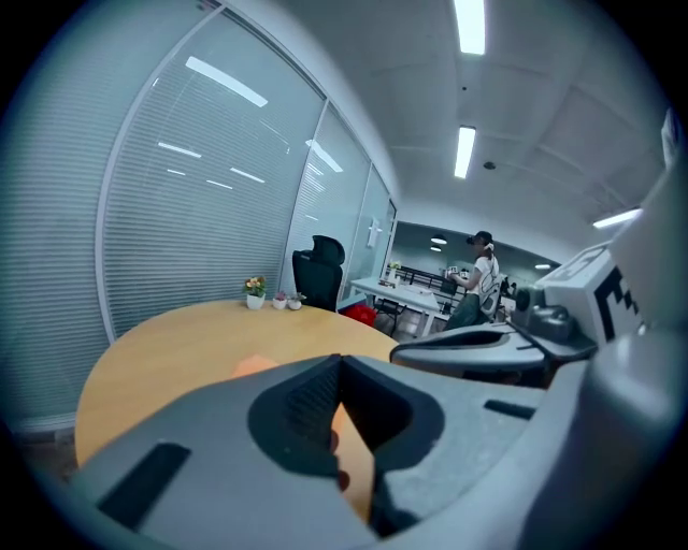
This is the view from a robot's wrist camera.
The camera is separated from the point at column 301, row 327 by 0.639 meters.
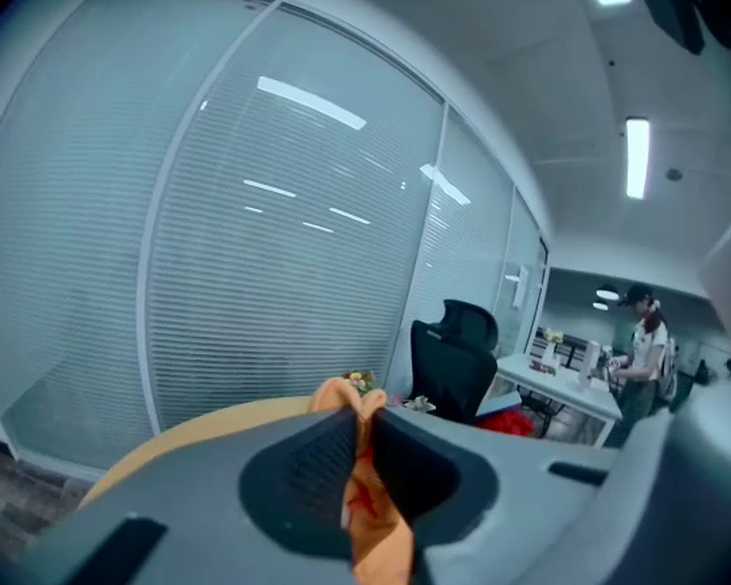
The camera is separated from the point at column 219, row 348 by 0.614 meters.
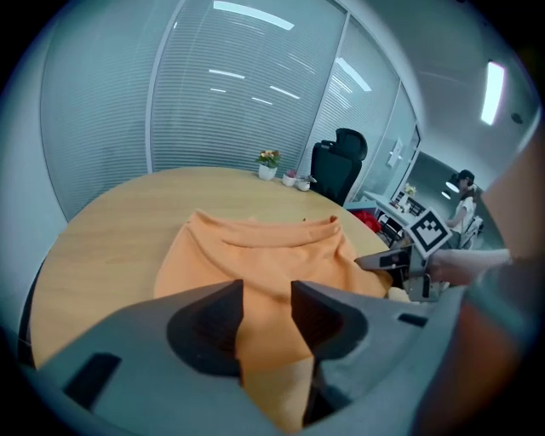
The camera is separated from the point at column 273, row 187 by 0.555 meters.
